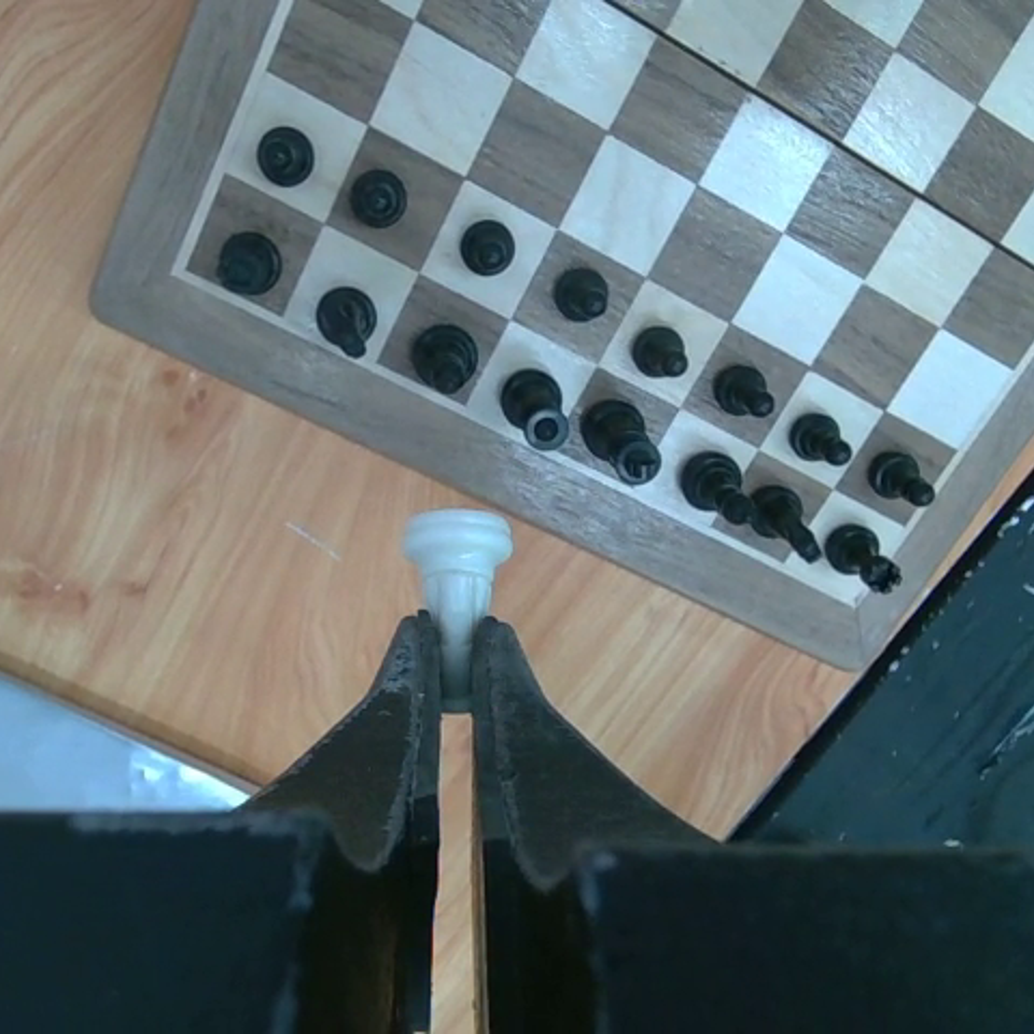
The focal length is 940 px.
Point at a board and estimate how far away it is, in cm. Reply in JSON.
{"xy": [550, 123], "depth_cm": 26.3}
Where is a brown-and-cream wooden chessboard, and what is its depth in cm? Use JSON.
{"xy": [683, 259], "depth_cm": 28.0}
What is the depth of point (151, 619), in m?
0.337
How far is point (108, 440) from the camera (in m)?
0.313
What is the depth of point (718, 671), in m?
0.361
